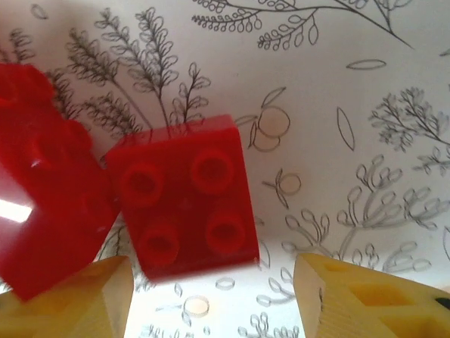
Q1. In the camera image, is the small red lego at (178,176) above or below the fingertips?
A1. Above.

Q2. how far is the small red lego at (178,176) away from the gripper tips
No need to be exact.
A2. 0.04 meters.

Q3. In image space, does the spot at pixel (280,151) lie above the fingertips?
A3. Yes.

